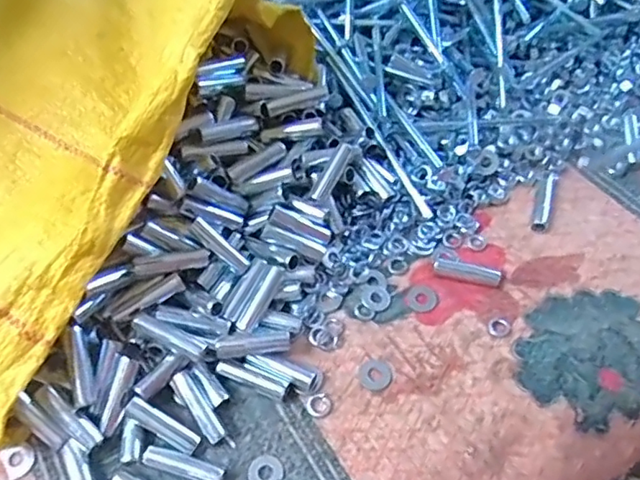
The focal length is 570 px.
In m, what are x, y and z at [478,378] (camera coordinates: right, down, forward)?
(0.093, 0.081, 0.334)

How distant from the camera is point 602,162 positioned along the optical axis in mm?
426

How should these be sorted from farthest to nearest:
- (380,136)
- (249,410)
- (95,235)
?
(380,136)
(249,410)
(95,235)

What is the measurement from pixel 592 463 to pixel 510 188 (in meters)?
0.190

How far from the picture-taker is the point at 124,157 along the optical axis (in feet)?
0.970

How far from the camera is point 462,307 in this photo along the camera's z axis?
36.8 centimetres

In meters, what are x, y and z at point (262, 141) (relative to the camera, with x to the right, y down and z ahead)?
(-0.039, -0.067, 0.389)

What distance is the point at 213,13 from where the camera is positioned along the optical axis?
1.026 ft

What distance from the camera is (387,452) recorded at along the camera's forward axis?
12.18 inches

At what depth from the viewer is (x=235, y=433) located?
12.53 inches

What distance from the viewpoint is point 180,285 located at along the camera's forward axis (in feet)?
1.102

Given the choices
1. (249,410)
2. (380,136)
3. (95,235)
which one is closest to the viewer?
(95,235)

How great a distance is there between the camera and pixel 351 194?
39.4cm

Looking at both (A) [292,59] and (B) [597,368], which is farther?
(A) [292,59]

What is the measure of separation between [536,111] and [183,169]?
26.9 centimetres

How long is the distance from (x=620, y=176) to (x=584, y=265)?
0.091 meters

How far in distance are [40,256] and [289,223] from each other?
145 millimetres

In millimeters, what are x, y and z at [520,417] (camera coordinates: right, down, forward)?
(113, 100, 322)

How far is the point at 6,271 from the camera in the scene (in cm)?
28.6

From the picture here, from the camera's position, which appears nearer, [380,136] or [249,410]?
[249,410]

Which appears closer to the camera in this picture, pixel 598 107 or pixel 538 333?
pixel 538 333

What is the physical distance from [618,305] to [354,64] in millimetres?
242

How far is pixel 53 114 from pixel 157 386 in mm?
173
